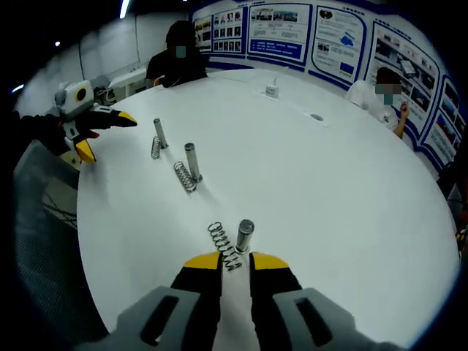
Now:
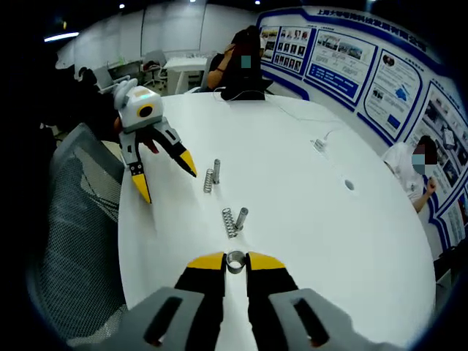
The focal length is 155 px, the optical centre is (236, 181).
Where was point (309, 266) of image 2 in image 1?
[305, 200]
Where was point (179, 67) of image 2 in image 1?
[122, 82]
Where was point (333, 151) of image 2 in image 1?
[288, 94]
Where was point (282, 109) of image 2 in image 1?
[227, 78]
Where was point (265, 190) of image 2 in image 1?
[221, 138]
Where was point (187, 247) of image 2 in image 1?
[143, 221]
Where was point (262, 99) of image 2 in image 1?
[205, 76]
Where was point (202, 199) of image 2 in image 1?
[153, 167]
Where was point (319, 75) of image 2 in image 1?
[261, 48]
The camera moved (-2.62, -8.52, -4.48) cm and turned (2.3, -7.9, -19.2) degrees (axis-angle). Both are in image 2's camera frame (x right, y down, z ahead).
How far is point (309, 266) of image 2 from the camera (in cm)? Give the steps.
Match in image 1: (305, 200)
Lens distortion: too large to triangulate
Depth by eye: about 22.2 cm
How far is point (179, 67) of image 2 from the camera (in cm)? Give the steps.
Match in image 1: (122, 82)
Lens distortion: too large to triangulate
Depth by eye: about 144.5 cm
